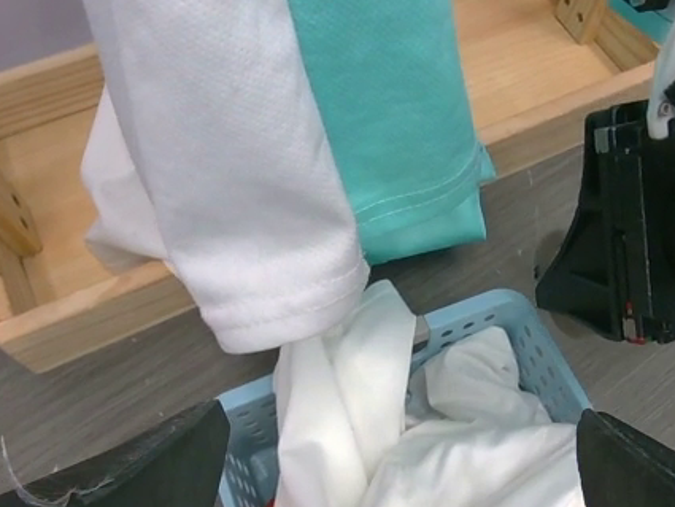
### To shove the white garment at <221, 132> toward the middle of the image, which side of it do you press on, right or left?
left

### Suppose the white garment at <221, 132> gets bumped rightward in the photo. Does that move it toward the centre?
yes

